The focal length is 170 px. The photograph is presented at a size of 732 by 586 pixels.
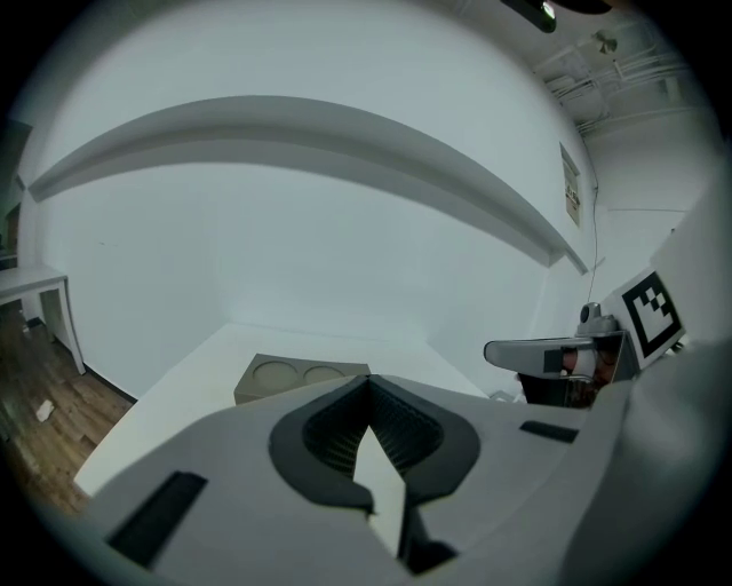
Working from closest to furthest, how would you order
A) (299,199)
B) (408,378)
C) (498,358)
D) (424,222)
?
(498,358), (408,378), (299,199), (424,222)

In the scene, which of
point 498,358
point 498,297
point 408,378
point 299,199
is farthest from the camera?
point 498,297

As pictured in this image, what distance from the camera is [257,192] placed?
0.481m

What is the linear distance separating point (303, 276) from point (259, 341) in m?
0.257

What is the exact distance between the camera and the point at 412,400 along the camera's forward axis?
0.072 m

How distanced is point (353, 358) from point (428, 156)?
0.762 meters

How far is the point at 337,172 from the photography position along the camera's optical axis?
53.0cm

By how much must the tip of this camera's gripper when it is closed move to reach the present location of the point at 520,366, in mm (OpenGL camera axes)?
(132, -13, -8)

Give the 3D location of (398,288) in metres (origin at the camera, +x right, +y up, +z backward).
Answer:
(0.126, 0.016, -0.661)

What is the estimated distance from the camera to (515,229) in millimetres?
774

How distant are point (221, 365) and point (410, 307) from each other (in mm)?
648

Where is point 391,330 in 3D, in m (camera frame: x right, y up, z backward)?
(0.104, -0.151, -0.686)

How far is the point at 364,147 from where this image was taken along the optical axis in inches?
20.85

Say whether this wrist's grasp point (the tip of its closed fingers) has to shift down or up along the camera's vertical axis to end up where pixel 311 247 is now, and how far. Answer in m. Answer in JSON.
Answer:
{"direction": "up", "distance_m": 0.207}

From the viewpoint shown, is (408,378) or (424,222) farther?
(424,222)

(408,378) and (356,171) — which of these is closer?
(408,378)

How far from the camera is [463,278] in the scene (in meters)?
0.730

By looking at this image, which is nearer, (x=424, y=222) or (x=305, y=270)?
(x=305, y=270)

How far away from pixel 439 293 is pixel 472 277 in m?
0.207

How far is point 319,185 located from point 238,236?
32.6 cm

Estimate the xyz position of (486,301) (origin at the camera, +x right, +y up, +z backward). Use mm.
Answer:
(631, -45, -796)

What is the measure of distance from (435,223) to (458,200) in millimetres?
175

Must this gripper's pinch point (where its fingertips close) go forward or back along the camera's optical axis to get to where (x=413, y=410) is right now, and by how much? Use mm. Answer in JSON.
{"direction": "back", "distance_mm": 45}

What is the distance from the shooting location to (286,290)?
564mm

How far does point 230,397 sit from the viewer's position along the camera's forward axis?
249 millimetres

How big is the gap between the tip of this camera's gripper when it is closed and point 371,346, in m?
0.531

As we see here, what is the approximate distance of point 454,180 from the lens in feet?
2.080
